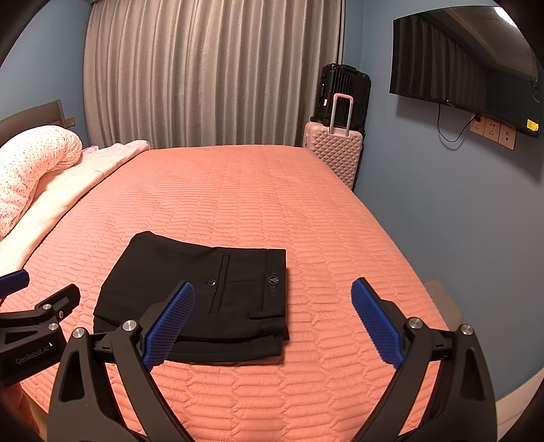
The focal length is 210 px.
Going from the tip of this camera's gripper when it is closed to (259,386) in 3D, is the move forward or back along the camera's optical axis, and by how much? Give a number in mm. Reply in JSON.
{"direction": "forward", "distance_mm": 90}

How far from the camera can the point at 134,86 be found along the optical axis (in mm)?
1189

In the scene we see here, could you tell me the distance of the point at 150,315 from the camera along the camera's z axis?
0.071m

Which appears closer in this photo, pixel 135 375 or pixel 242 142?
pixel 135 375

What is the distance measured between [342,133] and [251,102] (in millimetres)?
732

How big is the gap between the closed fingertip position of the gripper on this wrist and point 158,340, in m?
0.081

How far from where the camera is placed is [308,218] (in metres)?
0.583

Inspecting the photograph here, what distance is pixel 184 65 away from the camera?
1185 millimetres

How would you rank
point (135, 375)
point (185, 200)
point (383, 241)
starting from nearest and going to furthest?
1. point (135, 375)
2. point (383, 241)
3. point (185, 200)

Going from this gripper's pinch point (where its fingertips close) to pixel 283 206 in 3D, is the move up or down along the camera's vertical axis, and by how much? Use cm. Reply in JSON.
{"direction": "up", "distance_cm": 8.2}

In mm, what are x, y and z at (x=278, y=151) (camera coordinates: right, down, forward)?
(39, -401, 1157)

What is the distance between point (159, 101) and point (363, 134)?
1639 mm

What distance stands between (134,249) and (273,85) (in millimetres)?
1527

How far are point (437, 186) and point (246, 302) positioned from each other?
0.988 meters

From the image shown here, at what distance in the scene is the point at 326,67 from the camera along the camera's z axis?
1.149m

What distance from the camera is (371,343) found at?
274 mm

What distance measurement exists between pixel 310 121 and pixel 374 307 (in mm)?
1618

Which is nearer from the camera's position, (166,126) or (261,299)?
(261,299)

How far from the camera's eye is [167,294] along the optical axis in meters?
0.301

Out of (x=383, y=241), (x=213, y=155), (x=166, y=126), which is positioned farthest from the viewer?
(x=166, y=126)

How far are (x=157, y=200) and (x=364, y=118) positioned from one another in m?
1.440

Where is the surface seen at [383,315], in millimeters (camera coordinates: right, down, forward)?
(45, 38, 70)

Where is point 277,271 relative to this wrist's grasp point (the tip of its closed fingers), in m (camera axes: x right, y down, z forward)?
(0.009, 0.048, 0.215)

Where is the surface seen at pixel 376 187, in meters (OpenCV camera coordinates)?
(0.709, -0.234, 1.283)

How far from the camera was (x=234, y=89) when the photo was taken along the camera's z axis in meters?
1.350

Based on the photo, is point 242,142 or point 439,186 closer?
point 439,186

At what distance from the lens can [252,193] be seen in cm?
68.6
